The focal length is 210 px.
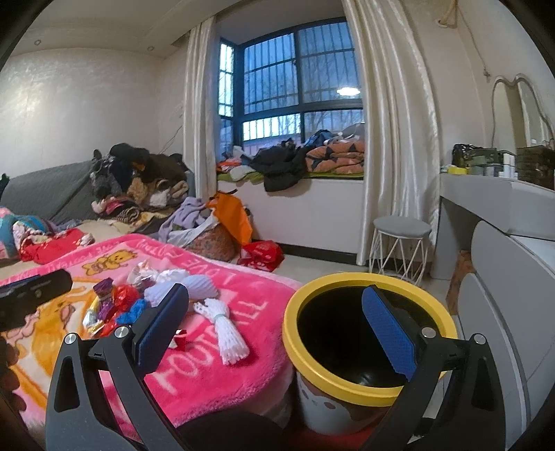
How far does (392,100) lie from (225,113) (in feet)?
6.921

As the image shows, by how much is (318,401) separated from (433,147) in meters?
1.423

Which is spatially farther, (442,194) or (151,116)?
(151,116)

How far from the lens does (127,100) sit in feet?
6.045

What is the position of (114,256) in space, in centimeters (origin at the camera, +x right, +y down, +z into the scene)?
(-58.0, 10.3, 60.0)

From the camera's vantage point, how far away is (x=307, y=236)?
5.634 ft

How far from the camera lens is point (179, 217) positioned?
154.5 cm

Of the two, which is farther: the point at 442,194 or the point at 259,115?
the point at 259,115

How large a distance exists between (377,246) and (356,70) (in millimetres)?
1933

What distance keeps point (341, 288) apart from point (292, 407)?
0.811 feet

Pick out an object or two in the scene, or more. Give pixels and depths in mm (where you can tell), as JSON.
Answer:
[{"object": "white wire stool", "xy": [399, 243]}, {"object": "sofa", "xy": [58, 188]}, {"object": "red bag", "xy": [260, 253], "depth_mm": 1646}, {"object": "orange bag", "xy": [232, 215], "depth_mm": 1680}, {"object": "grey dresser", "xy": [503, 278]}]

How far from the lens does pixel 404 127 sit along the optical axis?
1.042 meters

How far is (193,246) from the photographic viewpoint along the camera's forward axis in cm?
149.9

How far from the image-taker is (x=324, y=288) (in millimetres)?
364

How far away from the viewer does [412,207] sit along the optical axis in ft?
3.811

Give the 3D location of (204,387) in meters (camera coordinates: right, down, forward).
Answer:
(-0.087, 0.196, 0.195)

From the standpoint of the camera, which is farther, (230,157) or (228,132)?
(228,132)

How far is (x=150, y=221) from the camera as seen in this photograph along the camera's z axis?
5.288 feet
